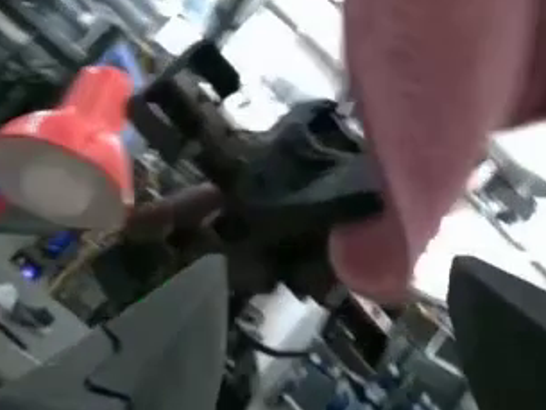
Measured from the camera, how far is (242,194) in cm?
25.9

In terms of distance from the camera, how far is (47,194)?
0.48 m

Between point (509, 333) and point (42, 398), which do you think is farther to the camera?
point (509, 333)

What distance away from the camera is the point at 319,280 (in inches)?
10.46

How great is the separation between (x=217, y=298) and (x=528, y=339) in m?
0.05

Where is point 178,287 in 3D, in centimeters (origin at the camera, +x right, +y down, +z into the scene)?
(-1.4, 1.2, 9.0)

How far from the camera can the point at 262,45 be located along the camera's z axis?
14.613 ft

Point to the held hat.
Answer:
(475,43)

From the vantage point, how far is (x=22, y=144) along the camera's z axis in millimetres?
443

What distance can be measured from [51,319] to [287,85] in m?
3.52

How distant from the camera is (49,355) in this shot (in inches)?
43.73

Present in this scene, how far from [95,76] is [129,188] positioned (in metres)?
0.13

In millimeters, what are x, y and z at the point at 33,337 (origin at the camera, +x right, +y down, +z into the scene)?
(-458, 252, 1127)

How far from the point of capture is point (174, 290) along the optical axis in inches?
3.50

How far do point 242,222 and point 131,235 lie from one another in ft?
0.35

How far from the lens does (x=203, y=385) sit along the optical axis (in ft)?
0.29

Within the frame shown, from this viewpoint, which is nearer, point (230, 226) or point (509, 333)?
point (509, 333)
